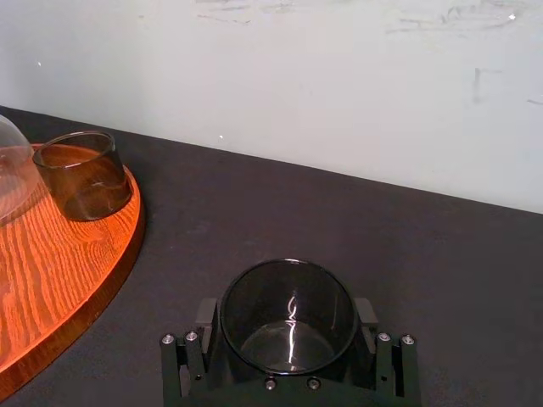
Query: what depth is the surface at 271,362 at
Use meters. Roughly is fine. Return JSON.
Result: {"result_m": 0.18}
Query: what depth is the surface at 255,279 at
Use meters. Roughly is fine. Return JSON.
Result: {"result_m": 0.19}
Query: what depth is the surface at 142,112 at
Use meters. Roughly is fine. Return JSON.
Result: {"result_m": 0.44}
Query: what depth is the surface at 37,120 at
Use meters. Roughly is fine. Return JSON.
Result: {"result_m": 0.51}
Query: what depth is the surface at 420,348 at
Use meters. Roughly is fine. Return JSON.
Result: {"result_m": 0.20}
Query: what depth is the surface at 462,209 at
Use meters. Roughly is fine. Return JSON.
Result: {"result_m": 0.31}
